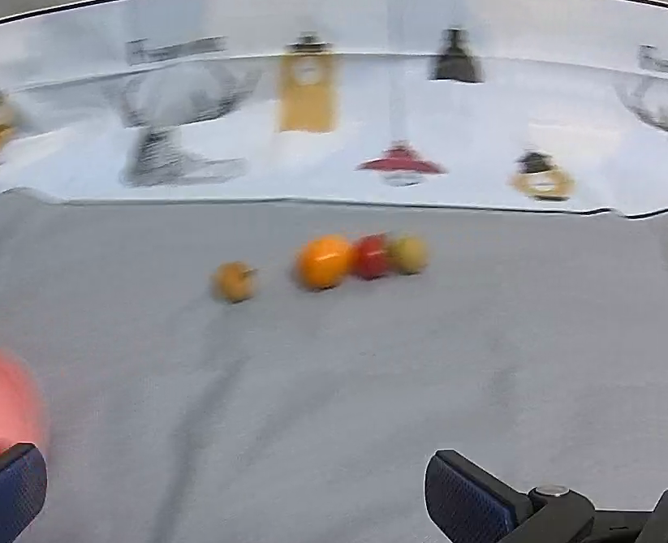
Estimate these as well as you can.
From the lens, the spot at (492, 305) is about 17 inches away.
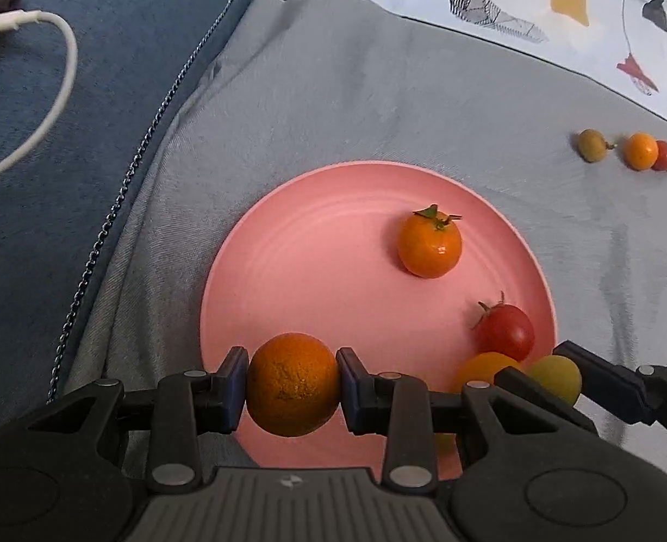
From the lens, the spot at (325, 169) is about 9 inches away.
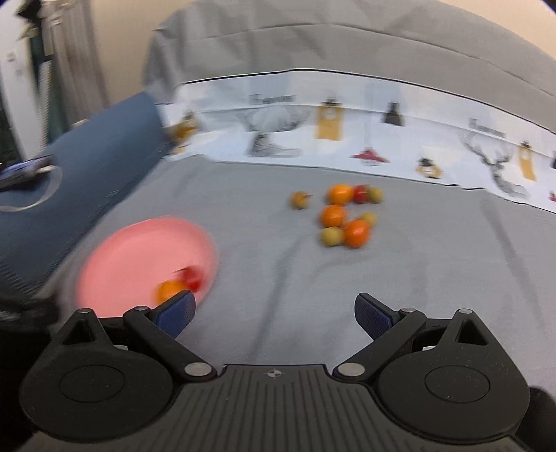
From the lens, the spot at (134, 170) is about 19 inches away.
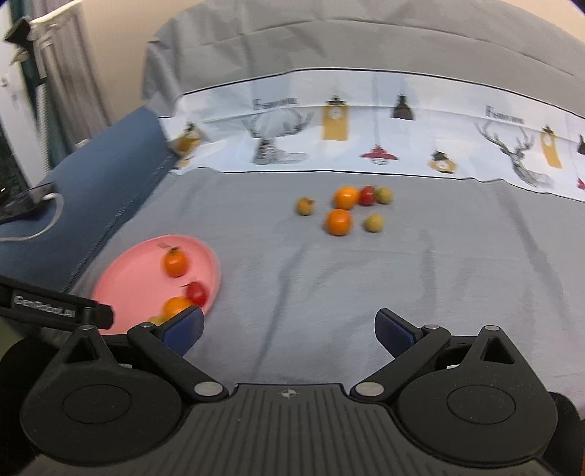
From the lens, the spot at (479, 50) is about 17 inches away.
